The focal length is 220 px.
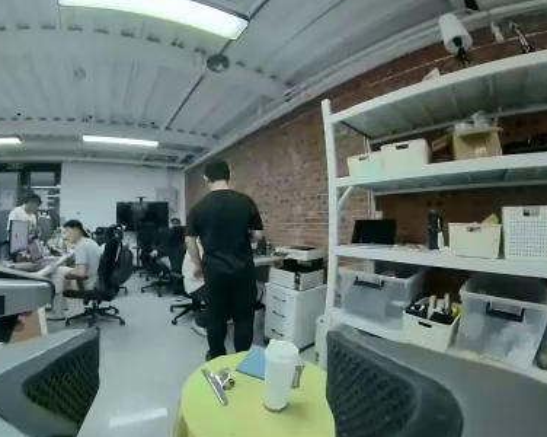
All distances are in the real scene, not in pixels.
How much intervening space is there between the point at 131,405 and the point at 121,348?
75.8 cm

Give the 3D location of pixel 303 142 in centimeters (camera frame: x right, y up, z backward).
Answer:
(35.6, 86.0, -250.0)

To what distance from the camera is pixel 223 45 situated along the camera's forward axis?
1.820 m

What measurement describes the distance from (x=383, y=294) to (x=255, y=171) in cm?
242.6

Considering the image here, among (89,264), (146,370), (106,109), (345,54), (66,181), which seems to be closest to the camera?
(146,370)

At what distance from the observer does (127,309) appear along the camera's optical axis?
236.7cm

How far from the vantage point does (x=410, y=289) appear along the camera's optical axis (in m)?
1.143

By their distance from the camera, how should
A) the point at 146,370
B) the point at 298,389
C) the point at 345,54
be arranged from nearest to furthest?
the point at 298,389, the point at 146,370, the point at 345,54

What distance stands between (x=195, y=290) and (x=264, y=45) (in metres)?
2.519

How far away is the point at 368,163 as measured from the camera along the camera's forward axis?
1385 millimetres

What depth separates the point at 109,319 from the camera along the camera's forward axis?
6.586 ft

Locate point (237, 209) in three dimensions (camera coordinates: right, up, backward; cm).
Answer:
(-23.9, 6.6, -149.0)

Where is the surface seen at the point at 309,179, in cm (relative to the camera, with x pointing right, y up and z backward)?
(39.4, 41.9, -245.7)

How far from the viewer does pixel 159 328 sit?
2.063 meters

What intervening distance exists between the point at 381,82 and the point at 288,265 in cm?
189.4

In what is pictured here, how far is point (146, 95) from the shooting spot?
2.403 metres

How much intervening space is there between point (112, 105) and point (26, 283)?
11.518 feet

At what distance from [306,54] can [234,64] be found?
758 millimetres

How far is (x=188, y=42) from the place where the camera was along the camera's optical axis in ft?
5.558

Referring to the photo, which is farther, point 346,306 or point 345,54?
point 345,54

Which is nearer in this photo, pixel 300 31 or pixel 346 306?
pixel 346 306

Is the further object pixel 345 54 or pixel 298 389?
pixel 345 54

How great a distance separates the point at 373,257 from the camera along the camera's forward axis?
1.259m
